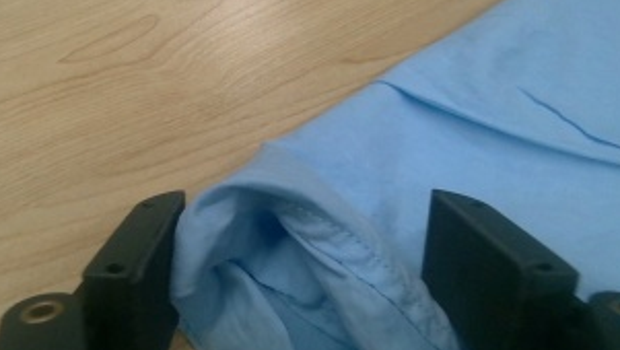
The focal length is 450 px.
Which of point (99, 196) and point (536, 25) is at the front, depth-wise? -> point (99, 196)
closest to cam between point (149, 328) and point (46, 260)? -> point (149, 328)
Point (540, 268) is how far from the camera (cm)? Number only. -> 6.8
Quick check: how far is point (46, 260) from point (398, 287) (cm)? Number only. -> 8.2
